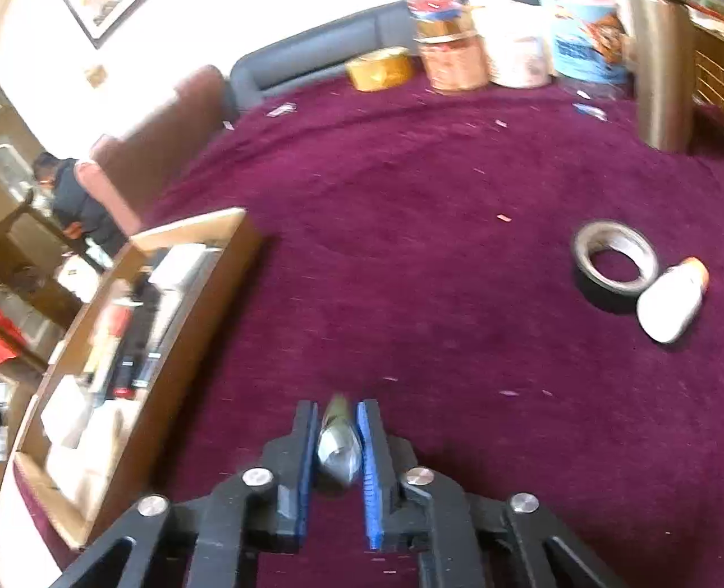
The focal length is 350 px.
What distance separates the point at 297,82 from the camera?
1.31 meters

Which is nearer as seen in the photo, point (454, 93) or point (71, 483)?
point (71, 483)

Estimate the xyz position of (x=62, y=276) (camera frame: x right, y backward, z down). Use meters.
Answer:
(-2.119, -1.781, -0.176)

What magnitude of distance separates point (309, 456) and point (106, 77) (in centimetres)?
267.9

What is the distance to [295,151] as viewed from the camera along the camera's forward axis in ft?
1.35

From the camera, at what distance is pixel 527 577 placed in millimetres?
42

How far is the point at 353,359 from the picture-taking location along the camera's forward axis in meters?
0.19

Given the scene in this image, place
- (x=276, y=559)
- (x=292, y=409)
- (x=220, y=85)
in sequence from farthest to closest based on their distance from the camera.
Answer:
(x=220, y=85), (x=292, y=409), (x=276, y=559)

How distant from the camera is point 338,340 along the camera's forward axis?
20.1cm

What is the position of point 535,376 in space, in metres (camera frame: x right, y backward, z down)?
(0.084, -0.148, 0.038)

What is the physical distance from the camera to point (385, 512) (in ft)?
0.21

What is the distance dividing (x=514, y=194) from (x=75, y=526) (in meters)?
0.42

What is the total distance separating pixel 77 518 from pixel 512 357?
12.89 inches

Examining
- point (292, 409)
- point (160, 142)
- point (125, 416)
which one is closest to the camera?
point (292, 409)

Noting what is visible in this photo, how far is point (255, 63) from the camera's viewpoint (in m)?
1.30

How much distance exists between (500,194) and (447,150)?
3.45 inches

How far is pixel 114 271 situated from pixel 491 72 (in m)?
0.53

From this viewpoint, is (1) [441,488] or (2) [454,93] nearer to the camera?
(1) [441,488]

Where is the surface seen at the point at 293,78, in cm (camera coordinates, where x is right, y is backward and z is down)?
(-28.5, -131.2, -97.5)

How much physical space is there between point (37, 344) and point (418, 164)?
3175mm

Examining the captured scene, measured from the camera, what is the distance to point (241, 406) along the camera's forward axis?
0.19m

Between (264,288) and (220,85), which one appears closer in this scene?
(264,288)

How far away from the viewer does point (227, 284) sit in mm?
254
